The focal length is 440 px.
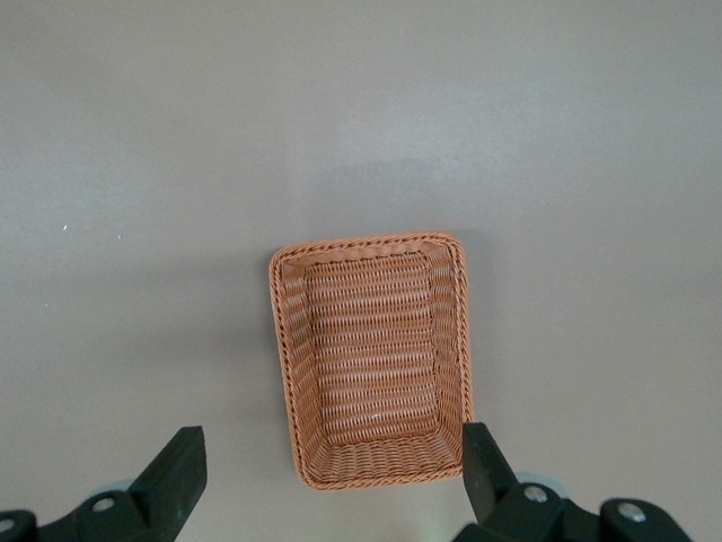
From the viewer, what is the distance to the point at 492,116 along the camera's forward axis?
22.23 inches

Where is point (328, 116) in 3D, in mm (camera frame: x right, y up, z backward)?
(-45, 202, -565)

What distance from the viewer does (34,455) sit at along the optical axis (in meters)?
0.642

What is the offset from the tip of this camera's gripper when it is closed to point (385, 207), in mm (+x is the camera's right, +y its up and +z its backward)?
(39, 147, -421)

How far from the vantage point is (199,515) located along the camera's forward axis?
659mm

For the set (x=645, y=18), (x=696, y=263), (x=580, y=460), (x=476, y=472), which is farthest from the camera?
(x=580, y=460)

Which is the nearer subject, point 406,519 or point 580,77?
point 580,77

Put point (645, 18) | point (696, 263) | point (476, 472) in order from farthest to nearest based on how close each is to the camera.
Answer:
1. point (696, 263)
2. point (645, 18)
3. point (476, 472)

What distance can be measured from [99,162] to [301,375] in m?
0.391

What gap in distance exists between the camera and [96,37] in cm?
54.8

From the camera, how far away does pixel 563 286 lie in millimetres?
603

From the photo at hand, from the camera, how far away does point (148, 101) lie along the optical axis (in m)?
0.561

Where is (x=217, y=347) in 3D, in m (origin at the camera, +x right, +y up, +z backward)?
(-0.208, -0.105, -0.617)

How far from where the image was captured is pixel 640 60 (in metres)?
0.553

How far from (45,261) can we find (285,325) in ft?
1.152

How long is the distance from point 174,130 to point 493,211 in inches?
17.13

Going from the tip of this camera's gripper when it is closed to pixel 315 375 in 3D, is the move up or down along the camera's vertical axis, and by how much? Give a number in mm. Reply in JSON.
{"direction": "down", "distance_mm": 85}

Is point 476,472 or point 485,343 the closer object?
point 476,472

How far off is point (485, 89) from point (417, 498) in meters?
0.589

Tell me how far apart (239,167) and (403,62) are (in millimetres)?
251

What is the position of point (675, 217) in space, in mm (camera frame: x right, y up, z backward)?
(422, 75, -586)

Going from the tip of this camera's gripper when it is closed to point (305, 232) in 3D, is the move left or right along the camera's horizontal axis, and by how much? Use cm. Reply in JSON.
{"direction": "left", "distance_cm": 6.8}

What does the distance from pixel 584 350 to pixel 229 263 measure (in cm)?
51.4

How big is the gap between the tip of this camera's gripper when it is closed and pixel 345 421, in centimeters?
49.6

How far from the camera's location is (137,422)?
0.634 m

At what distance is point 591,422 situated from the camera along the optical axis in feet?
2.090
